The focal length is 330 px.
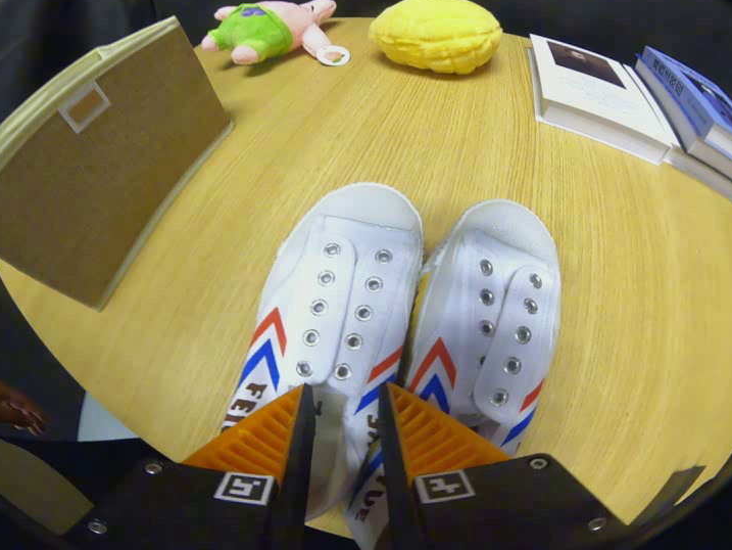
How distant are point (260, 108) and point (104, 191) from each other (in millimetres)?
225

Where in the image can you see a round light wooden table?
(653, 301)

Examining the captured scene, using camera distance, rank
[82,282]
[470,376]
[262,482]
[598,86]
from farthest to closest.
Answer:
[598,86]
[82,282]
[470,376]
[262,482]

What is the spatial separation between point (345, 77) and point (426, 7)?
14.9 centimetres

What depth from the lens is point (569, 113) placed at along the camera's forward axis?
0.855 ft

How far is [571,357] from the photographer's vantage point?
192mm

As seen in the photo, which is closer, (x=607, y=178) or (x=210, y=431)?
(x=210, y=431)

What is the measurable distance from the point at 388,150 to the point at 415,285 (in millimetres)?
172

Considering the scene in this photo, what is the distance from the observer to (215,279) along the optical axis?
0.238 meters

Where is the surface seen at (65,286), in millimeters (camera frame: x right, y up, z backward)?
(-227, -16, -179)

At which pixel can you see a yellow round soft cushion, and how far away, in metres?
(436, 33), 0.264 metres

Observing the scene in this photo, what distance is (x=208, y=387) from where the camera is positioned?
201mm

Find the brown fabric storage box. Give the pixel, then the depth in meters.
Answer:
[92, 168], 0.172 meters

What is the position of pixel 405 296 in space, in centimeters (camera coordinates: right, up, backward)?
(2.0, -1.3, -17.0)

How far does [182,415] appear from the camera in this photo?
0.192 metres

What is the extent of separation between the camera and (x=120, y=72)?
150mm

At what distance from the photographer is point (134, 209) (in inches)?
9.11

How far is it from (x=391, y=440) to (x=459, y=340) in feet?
0.223

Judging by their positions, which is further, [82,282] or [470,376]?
[82,282]

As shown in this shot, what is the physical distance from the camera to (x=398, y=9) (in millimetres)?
275
